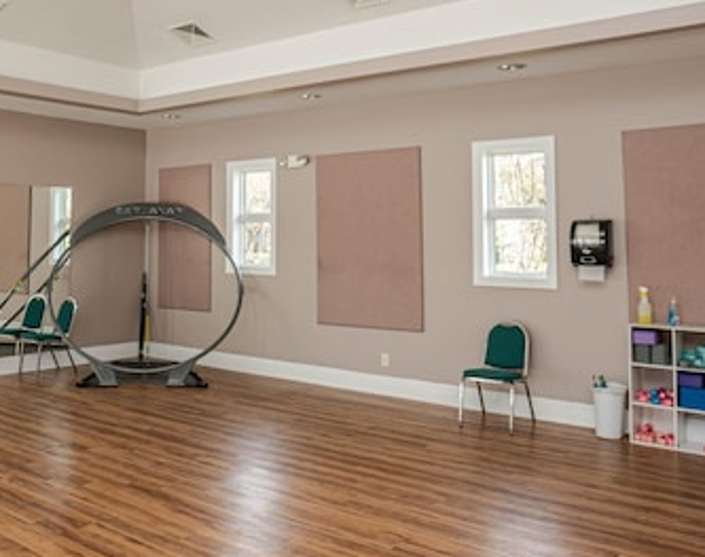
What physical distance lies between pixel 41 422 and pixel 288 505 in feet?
9.42

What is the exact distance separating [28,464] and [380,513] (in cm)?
250

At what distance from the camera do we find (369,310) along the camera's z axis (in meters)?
7.17

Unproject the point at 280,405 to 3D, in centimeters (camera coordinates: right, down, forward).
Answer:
(-69, 119, 659)

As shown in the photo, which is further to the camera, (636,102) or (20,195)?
(20,195)

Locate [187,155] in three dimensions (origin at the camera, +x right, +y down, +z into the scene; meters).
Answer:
(-2.11, -1.57, 8.63)

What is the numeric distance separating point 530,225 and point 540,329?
93 centimetres

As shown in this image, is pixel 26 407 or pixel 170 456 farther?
pixel 26 407

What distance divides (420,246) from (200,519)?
3707 millimetres

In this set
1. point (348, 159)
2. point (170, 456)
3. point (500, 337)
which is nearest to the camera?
point (170, 456)

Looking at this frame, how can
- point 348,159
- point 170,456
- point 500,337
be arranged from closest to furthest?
point 170,456
point 500,337
point 348,159

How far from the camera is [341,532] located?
3759 mm

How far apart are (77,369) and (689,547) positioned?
22.4ft

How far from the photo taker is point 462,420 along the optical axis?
6.14m

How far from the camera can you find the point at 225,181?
8.26 metres

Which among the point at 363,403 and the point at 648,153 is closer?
the point at 648,153

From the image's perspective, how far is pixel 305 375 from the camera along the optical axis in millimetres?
7663

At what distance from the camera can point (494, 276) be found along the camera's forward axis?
254 inches

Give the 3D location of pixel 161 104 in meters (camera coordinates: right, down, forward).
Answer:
(-2.12, -1.93, 7.50)

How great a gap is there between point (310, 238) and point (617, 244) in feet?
10.5

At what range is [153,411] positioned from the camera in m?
6.29

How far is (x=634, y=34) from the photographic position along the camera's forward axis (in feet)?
15.8

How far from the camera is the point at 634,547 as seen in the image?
3.66m
